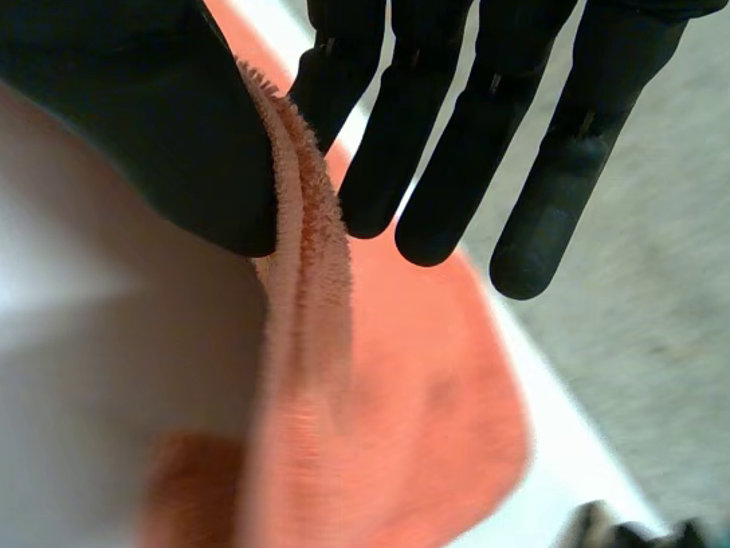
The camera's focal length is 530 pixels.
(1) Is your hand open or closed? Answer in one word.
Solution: Closed
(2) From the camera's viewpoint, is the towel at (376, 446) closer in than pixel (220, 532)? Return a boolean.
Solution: false
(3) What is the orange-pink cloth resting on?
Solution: The cloth is resting on a white surface.
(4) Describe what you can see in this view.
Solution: A black robotic hand with several fingers is pinching the edge of a fuzzy orange-pink cloth. The cloth lies over a white surface, with a blurry grey floor beyond it. Something dark and out of focus shows at the bottom right corner.
